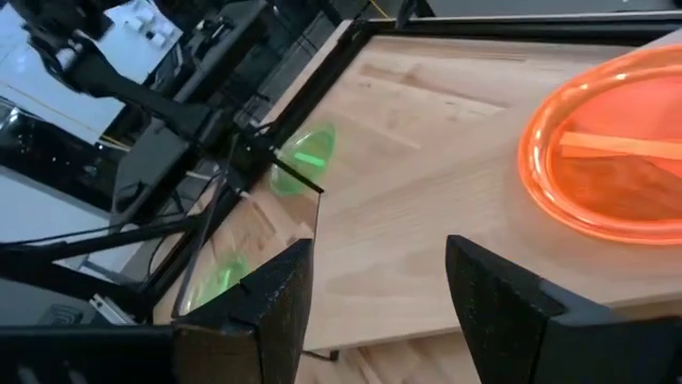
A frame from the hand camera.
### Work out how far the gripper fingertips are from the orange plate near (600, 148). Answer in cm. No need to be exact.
24 cm

